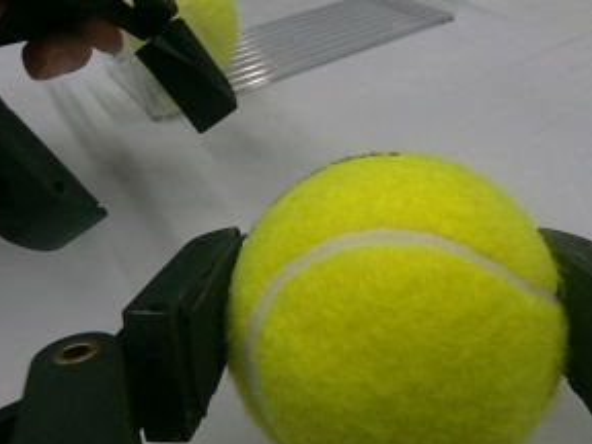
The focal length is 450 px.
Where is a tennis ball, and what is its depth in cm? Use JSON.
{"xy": [397, 325], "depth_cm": 5.4}
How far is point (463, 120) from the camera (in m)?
0.244
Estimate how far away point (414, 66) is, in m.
0.295
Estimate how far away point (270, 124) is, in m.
0.247
